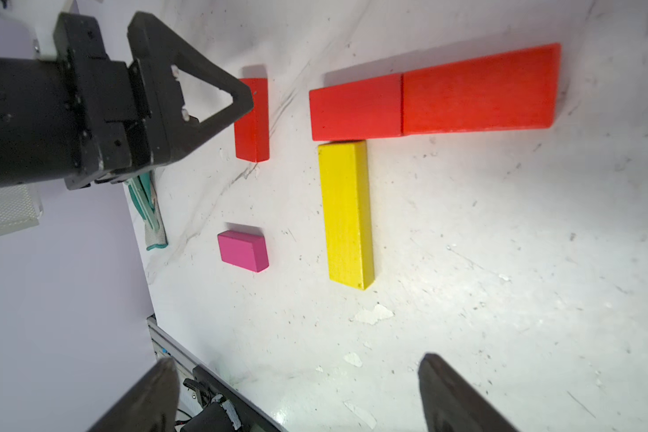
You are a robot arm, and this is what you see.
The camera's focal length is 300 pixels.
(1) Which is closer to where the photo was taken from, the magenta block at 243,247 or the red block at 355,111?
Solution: Closer: the red block
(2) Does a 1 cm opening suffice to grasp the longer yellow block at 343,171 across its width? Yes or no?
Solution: No
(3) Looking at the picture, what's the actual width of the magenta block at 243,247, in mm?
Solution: 32 mm
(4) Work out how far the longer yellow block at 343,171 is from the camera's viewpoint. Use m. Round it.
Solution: 0.18 m, roughly.
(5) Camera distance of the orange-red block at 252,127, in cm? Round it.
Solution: It's about 23 cm away.
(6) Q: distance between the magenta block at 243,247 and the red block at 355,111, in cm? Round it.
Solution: They're about 17 cm apart.
